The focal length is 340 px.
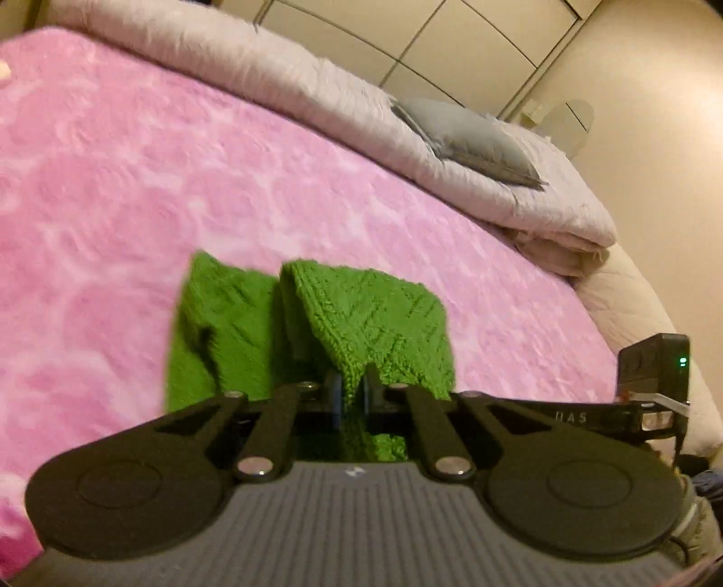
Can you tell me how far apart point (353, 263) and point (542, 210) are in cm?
64.0

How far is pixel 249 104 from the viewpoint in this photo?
539 mm

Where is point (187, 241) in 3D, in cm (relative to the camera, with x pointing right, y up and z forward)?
(-15.1, 4.3, 27.6)

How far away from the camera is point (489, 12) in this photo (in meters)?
1.210

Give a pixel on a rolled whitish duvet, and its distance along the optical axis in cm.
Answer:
(422, 162), 68.5 cm

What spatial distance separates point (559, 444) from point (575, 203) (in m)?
0.996

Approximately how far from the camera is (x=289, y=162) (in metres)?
0.482

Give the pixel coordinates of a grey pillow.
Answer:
(474,140)

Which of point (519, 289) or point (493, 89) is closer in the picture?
point (519, 289)

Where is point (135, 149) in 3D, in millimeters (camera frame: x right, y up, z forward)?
(-253, 159, 307)

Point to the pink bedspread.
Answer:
(180, 180)

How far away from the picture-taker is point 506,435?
2.67 inches

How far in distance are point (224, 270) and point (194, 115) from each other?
0.336m

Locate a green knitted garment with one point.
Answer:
[361,316]

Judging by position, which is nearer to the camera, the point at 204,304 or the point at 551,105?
the point at 204,304

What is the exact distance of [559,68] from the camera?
136.7cm

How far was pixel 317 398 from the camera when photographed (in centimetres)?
10.1

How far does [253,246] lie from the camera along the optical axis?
325mm

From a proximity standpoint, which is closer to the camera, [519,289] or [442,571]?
[442,571]

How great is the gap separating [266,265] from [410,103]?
743 millimetres

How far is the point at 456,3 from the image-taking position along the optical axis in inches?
46.31
